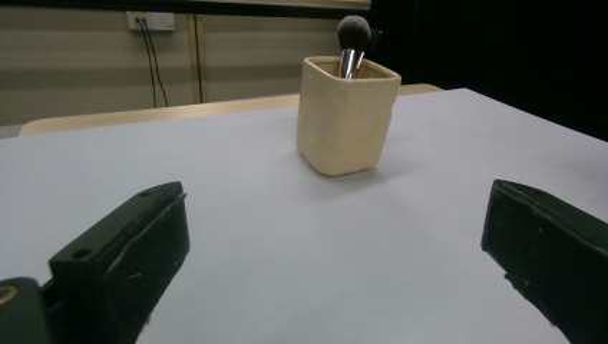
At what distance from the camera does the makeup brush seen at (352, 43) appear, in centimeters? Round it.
Close to 33 centimeters.

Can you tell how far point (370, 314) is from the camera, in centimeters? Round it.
Somewhere near 21 centimeters.

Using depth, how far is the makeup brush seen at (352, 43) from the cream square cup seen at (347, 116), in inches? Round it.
Best guess: 4 inches.

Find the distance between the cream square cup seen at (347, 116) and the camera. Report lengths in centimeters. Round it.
Maybe 29 centimeters.

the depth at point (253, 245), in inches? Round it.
About 10 inches.

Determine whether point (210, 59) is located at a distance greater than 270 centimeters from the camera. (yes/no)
No

